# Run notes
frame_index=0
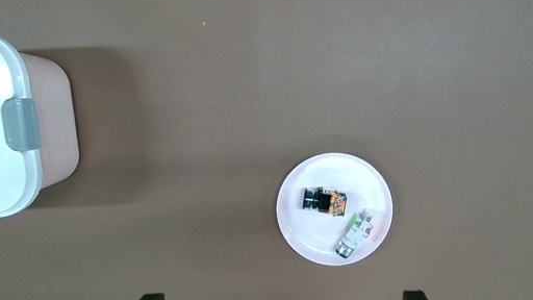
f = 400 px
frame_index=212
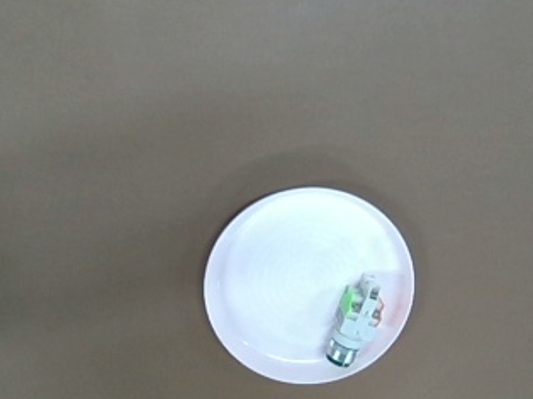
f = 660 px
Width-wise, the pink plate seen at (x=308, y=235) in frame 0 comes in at 18.4 cm.
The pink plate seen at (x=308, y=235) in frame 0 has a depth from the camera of 66.1 cm.
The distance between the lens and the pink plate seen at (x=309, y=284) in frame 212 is 58.8 cm.
